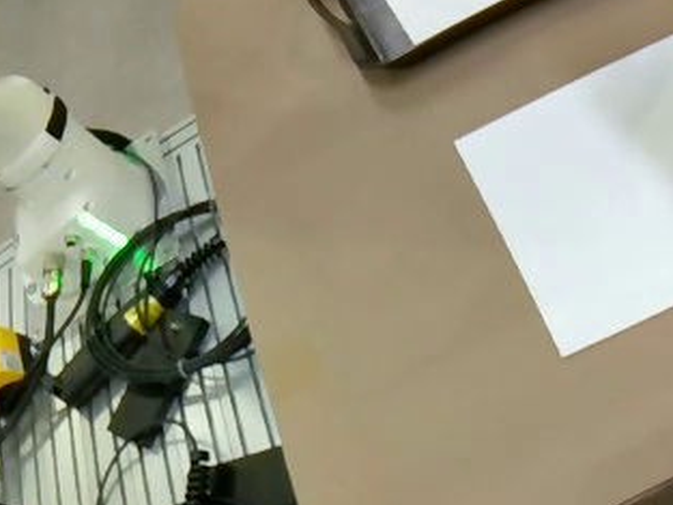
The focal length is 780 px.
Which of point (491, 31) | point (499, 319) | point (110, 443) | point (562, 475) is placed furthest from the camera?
point (110, 443)

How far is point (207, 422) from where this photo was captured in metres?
0.757

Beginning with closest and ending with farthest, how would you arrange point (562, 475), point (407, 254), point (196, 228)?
point (562, 475) < point (407, 254) < point (196, 228)

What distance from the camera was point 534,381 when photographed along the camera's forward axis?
0.476 m

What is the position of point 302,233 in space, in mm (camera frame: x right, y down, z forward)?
(-28, -16, 633)

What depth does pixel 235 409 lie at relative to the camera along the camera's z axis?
75.1 centimetres

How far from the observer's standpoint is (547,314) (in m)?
0.497

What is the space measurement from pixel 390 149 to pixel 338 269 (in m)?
0.115

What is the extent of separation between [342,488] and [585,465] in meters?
0.161

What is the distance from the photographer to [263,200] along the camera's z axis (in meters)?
0.673

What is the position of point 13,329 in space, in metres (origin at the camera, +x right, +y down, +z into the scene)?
(-0.427, 0.091, 0.968)

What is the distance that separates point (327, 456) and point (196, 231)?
0.455 metres

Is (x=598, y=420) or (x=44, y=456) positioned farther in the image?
(x=44, y=456)

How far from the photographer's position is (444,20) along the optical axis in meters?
0.687

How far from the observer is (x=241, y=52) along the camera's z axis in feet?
2.659

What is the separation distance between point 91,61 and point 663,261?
107.14 inches

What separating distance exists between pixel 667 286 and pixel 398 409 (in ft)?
0.639

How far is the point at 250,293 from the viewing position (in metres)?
0.624

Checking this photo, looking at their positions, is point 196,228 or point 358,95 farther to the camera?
point 196,228

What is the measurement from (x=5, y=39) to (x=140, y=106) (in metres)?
1.412

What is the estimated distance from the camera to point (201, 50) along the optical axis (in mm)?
847

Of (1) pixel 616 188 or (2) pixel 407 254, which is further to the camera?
(2) pixel 407 254

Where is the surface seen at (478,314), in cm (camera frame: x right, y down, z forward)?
(9.6, 4.1, 52.0)
